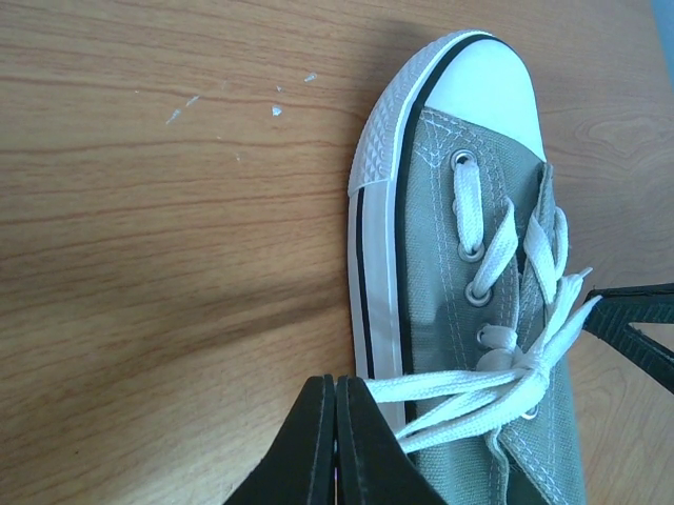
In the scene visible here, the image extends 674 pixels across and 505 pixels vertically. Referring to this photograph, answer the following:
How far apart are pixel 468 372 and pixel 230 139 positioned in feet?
0.351

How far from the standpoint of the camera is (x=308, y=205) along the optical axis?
0.153 m

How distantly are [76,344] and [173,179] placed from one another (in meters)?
0.053

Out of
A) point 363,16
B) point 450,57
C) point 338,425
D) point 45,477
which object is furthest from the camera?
point 363,16

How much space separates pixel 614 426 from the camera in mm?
270

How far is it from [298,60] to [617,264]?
0.963ft

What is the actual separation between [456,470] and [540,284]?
0.068 meters

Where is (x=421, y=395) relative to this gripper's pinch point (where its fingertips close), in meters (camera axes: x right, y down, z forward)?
(0.025, 0.006, 0.024)

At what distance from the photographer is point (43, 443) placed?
97 mm

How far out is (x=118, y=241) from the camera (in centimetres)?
11.3

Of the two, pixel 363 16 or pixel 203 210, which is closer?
pixel 203 210

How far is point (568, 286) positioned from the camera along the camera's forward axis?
5.78 inches

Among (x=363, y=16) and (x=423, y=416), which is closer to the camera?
(x=423, y=416)

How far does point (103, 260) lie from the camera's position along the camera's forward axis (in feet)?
0.362

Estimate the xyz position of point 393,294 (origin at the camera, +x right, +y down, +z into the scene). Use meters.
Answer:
(0.021, 0.013, 0.141)

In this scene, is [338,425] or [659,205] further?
[659,205]

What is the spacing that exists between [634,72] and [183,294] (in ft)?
1.676

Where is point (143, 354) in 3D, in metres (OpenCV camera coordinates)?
(-0.052, 0.027, 0.112)

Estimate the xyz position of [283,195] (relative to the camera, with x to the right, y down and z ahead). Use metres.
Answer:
(-0.018, -0.021, 0.148)

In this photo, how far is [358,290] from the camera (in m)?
0.150

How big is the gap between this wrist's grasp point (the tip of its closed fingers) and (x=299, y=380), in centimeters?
4.6

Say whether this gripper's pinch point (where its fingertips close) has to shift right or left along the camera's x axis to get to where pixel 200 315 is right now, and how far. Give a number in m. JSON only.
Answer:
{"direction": "left", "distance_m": 0.040}

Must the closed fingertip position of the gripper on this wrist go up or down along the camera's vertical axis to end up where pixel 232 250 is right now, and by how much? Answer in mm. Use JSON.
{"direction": "up", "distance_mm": 36}

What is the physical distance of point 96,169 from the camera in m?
0.113

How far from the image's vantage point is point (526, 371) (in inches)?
4.94

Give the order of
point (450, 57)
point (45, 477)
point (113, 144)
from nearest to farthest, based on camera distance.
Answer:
point (45, 477) → point (113, 144) → point (450, 57)

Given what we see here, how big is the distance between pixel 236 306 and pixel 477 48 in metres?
0.140
